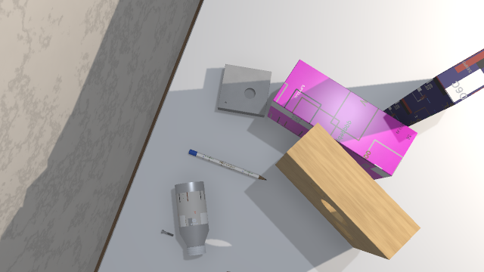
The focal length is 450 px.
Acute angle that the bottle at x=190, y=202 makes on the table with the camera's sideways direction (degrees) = 83 degrees
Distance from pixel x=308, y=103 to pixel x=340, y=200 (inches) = 6.2 in
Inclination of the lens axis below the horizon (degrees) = 81 degrees
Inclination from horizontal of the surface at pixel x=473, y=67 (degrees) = 0 degrees
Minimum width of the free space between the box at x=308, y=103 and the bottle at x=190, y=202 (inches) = 6.2 in
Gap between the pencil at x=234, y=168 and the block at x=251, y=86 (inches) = 3.2 in
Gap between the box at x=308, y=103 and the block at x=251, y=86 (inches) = 0.2 in
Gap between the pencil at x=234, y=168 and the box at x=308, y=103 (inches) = 3.6 in
